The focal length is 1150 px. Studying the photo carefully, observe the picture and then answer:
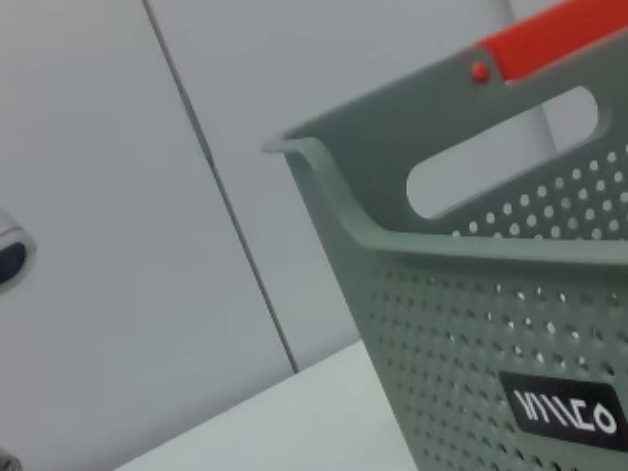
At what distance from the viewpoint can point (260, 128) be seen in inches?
31.63

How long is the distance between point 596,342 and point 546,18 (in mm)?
265

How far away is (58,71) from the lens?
751 mm

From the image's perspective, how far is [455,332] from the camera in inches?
15.12

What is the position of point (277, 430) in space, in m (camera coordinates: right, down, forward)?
(-0.023, 0.123, 0.725)

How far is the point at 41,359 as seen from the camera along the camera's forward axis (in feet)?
2.499

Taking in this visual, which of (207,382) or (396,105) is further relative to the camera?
(207,382)

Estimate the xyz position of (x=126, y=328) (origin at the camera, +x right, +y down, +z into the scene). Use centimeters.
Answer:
(-12.7, 6.3, 78.1)

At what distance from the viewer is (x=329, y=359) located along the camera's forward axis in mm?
825

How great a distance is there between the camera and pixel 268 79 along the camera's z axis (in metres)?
0.802

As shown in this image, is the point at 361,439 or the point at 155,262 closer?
the point at 361,439

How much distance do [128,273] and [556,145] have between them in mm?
329

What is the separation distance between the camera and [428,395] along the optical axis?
429 millimetres

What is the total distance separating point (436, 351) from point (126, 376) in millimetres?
420

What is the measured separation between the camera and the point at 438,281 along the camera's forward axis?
0.378 m

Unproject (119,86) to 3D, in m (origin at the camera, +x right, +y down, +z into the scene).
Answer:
(-0.127, -0.097, 0.766)

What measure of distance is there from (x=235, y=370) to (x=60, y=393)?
0.404 feet

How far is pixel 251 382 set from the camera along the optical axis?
81.6 centimetres

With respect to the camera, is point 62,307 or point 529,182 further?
point 62,307

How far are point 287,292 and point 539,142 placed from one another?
0.734 ft

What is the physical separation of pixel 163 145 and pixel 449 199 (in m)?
0.217

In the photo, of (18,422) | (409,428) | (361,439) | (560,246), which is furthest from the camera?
(18,422)

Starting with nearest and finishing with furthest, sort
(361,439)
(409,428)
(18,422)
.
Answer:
(409,428) → (361,439) → (18,422)
